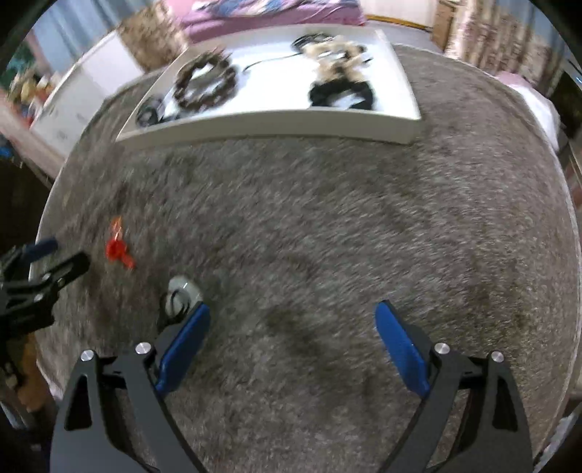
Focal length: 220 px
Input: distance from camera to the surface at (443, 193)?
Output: Approximately 15.8cm
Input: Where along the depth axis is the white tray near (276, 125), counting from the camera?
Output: Approximately 18.2cm
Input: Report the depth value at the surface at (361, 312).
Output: Approximately 14.1cm
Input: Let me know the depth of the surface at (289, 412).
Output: Approximately 12.4cm
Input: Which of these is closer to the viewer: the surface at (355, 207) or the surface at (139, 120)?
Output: The surface at (355, 207)
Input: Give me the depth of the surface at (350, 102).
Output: Approximately 20.0cm
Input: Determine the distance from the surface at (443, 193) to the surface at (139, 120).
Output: Approximately 33.1cm
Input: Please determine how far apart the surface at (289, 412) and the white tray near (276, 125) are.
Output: Approximately 23.1cm
